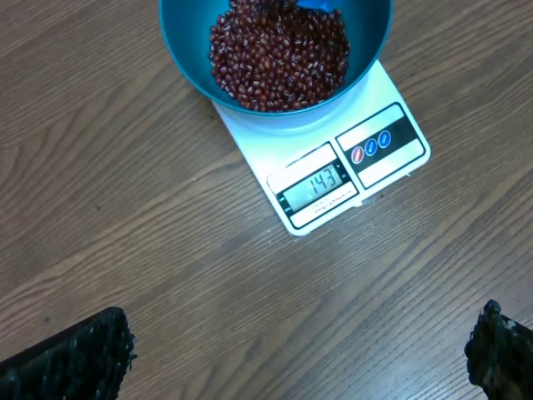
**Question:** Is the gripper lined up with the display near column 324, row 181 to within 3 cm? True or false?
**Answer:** False

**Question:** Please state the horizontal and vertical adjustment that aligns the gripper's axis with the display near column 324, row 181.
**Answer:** 1.6 cm to the right, then 5.8 cm down

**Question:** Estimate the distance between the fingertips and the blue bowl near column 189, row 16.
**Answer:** 28.2 cm

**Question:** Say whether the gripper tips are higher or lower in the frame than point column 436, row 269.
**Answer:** Lower

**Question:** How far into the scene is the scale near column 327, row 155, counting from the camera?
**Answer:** 33.1 cm

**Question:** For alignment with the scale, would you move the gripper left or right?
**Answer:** Right

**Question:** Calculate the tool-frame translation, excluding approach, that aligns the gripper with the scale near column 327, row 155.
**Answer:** 1.8 cm to the right, then 3.6 cm down

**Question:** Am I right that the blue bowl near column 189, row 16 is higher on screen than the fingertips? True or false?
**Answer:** True

